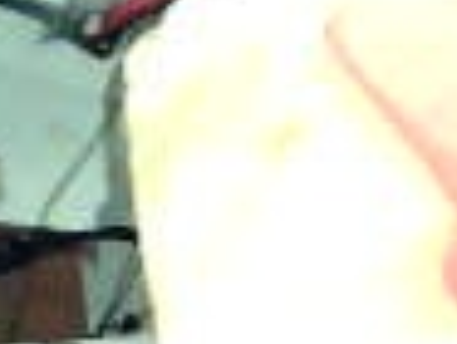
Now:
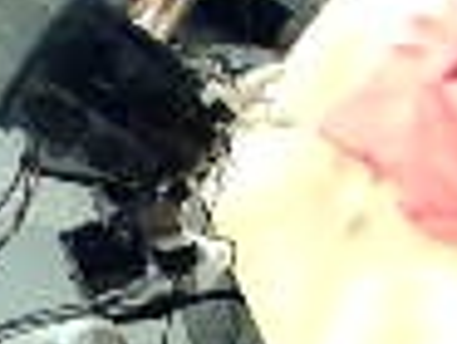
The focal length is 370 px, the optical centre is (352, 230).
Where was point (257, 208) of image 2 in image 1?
[184, 113]
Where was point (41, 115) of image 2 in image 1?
moved
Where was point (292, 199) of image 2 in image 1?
[239, 119]
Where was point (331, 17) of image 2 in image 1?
out of view
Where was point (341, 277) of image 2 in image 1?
[285, 297]
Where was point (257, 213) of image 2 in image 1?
[182, 121]
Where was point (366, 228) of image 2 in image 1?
[352, 234]
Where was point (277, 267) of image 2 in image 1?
[190, 225]
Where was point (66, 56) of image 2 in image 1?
moved
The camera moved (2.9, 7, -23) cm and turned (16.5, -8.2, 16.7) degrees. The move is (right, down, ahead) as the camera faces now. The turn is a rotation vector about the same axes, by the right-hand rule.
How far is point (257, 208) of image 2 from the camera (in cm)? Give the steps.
In image 1: (184, 113)
Lens distortion: too large to triangulate
Depth: about 61.6 cm
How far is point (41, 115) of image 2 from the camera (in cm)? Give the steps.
In image 1: it moved, so can't triangulate
Depth: about 18.3 cm
